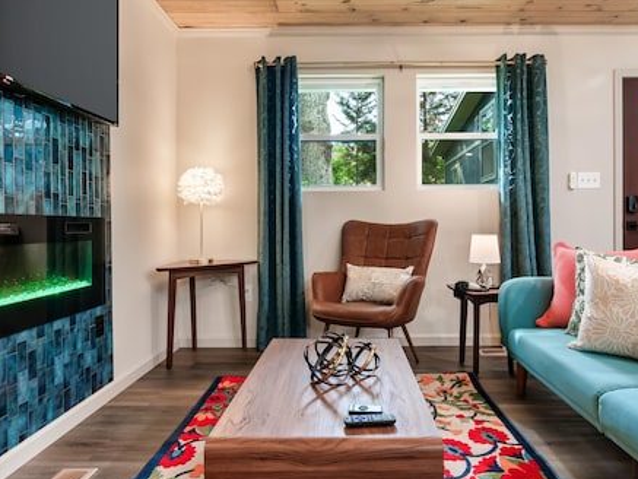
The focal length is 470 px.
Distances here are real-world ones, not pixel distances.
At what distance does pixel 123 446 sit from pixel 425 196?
2.64 metres

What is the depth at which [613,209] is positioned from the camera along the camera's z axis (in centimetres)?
359

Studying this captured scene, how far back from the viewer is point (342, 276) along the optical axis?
11.3ft

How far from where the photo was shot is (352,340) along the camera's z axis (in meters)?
2.22

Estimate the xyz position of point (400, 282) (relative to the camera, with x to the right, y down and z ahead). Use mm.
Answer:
(567, 299, 3233)

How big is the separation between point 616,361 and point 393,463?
1167 millimetres

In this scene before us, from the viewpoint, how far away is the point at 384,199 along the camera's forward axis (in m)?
3.66

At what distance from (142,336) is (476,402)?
208 centimetres

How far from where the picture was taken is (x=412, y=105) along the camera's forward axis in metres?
3.65

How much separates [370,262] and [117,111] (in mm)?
1951

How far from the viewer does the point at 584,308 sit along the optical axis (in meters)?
2.05

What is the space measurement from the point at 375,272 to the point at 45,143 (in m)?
2.13

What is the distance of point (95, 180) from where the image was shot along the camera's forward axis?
2511 millimetres

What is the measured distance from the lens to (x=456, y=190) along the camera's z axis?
364cm

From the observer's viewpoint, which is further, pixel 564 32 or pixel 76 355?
pixel 564 32

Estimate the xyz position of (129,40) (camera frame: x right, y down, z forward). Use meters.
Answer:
(-1.15, -1.21, 2.85)

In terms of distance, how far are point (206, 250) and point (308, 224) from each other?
0.84m

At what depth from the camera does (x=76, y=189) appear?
2343 mm

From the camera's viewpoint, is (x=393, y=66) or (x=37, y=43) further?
(x=393, y=66)

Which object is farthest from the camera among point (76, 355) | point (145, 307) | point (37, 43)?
point (145, 307)

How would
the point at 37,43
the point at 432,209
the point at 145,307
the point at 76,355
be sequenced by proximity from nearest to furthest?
1. the point at 37,43
2. the point at 76,355
3. the point at 145,307
4. the point at 432,209

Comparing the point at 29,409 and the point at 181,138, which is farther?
the point at 181,138

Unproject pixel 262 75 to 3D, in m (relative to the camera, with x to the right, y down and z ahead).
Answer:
(-0.43, -1.25, 3.56)
